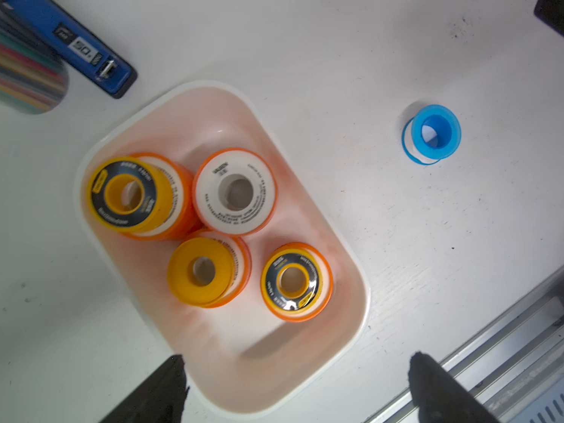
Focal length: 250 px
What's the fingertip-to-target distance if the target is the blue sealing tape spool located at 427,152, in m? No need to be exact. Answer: 0.24 m.
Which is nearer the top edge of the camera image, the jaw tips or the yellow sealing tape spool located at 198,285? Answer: The yellow sealing tape spool located at 198,285.
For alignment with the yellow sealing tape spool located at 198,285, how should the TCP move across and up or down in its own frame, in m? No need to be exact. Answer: 0.10 m left, 0.06 m down.
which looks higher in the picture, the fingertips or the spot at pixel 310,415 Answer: The fingertips.
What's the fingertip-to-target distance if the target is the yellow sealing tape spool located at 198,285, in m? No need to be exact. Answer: 0.16 m.
